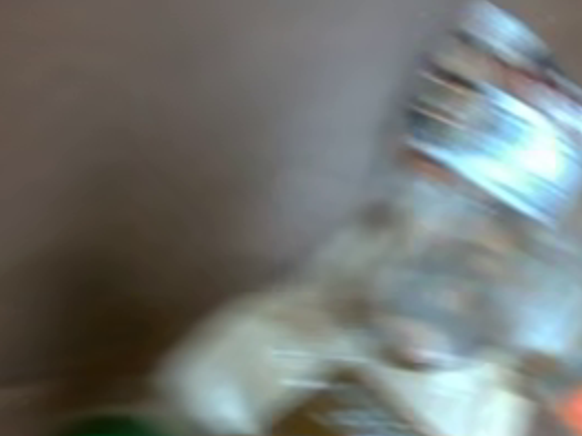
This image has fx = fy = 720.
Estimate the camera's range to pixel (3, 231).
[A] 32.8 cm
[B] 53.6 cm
[A]
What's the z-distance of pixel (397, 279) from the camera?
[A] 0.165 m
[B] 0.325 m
[B]
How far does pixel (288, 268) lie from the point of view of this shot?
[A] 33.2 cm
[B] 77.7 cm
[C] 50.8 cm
[A]
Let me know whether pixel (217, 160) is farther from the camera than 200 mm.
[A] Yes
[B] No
[A]
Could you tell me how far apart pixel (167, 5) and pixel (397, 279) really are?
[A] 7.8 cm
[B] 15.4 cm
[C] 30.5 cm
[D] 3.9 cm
[B]
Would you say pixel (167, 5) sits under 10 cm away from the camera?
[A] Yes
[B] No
[B]
